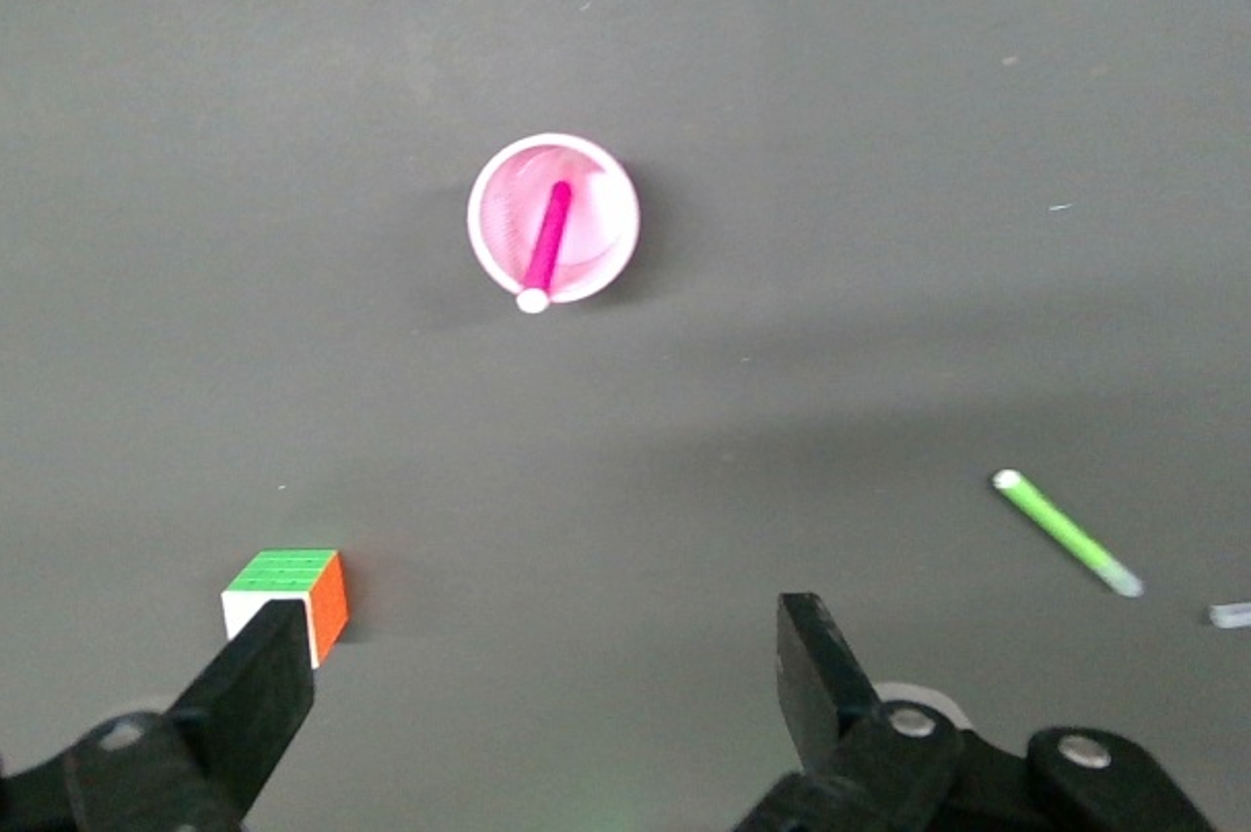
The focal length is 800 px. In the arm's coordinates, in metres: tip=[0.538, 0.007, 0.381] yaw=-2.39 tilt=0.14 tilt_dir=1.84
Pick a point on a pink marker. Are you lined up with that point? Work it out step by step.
Pink marker: at (534, 297)
Going straight down, the gripper lands at: (618, 321)
Error right in the picture ≈ -0.040 m
Error up in the picture ≈ 0.033 m
Picture right, in the arm's axes = (cos(yaw), sin(yaw)) = (cos(-2.39), sin(-2.39)) = (-0.731, -0.683)
Picture up, in the arm's axes = (-sin(yaw), cos(yaw)) = (0.683, -0.731)
Move = error right × picture right + error up × picture up = -0.040 × (-0.731, -0.683) + 0.033 × (0.683, -0.731) = (0.052, 0.003) m
New position = tip + move = (0.538, 0.007) + (0.052, 0.003) = (0.590, 0.010) m
Length of the move = √(0.052² + 0.003²) = 0.052 m
Lined up (within 0.02 m)? 0.052 ≥ 0.02, so no
